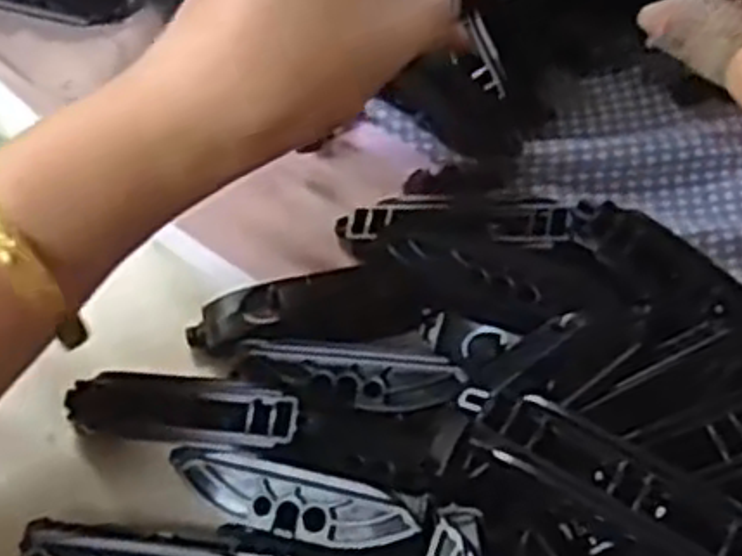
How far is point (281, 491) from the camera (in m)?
0.287
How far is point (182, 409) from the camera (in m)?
0.304
